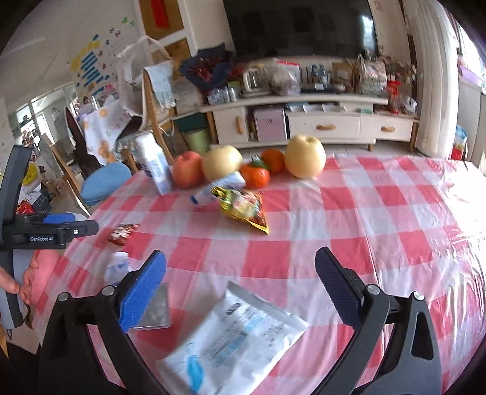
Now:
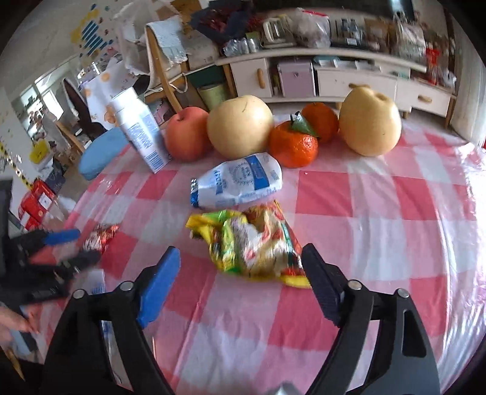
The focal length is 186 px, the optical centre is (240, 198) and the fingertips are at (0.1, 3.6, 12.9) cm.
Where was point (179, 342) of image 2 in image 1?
[185, 287]
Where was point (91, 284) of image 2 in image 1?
[119, 260]
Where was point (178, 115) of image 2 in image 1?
[182, 156]
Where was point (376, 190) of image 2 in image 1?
[307, 196]
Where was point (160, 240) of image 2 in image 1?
[172, 233]
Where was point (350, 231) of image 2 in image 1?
[287, 218]
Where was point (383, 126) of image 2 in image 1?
[310, 159]
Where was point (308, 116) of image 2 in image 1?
[263, 157]
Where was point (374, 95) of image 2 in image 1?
[305, 139]
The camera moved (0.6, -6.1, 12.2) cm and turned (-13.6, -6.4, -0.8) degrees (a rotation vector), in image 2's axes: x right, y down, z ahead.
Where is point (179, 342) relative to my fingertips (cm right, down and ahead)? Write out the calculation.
Same point in image 1: (185, 287)
Lens distortion: too large to triangulate
Depth ≈ 11.3 cm
Right of the camera ≈ -5.1 cm
Down from the camera ≈ 11.9 cm
From the fingertips = (right, down, depth) - fingertips = (-5.1, 11.9, 11.3) - (0.1, 3.6, 12.9) = (-5.2, 8.3, -1.6) cm
Would the fingertips close on that exact spot? no
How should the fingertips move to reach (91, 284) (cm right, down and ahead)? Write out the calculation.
Same point in image 1: (119, 260)
Lens distortion: too large to triangulate
Depth ≈ 14.0 cm
Right of the camera ≈ -16.4 cm
Down from the camera ≈ 9.5 cm
From the fingertips = (right, down, depth) - fingertips = (-16.4, 9.5, 14.0) - (0.1, 3.6, 12.9) = (-16.5, 5.9, 1.1) cm
Would the fingertips close on that exact spot? no
